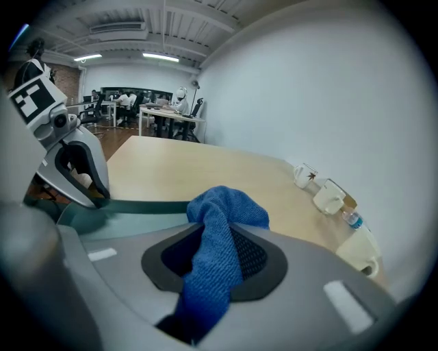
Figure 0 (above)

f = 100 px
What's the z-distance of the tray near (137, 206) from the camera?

114 millimetres, roughly.

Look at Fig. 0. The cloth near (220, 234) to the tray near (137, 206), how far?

114 millimetres

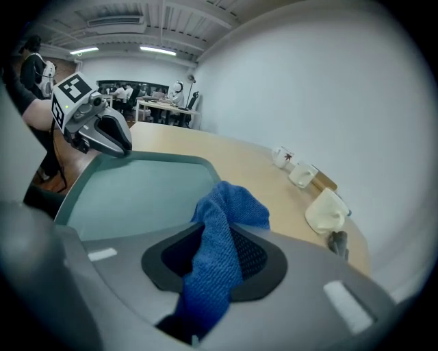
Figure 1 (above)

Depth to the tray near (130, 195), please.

Its depth is about 119 millimetres.

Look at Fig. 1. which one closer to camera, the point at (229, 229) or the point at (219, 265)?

The point at (219, 265), it seems.

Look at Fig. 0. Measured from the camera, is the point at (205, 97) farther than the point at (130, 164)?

yes

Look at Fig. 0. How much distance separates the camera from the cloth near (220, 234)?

83 millimetres.

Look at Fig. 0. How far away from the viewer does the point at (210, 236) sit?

It's about 83 millimetres away.

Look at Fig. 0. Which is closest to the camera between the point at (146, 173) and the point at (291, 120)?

Closer: the point at (146, 173)

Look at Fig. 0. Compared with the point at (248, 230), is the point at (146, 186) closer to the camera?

no

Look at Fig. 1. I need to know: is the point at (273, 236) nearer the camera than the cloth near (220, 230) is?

yes

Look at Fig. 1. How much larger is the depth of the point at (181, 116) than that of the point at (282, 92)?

I'd say 848 millimetres.

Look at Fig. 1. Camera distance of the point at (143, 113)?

Looks like 2582 millimetres.

